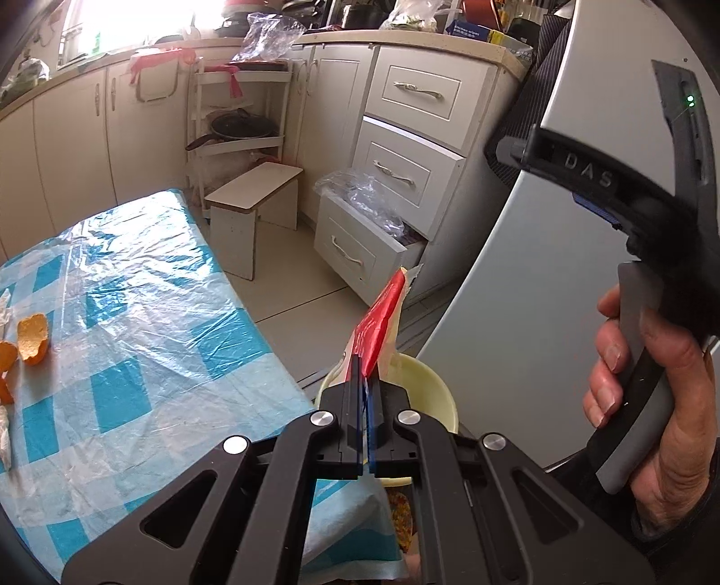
Point to a checked tablecloth. Answer: (149, 315)
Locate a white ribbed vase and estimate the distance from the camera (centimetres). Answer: not in frame
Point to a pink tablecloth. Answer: can't see any pink tablecloth
The spot at pixel (504, 287) and the spot at pixel (172, 243): which one is nearer to the camera? Answer: the spot at pixel (172, 243)
What distance separates the spot at pixel (194, 169) from the camera? Answer: 89.4 centimeters
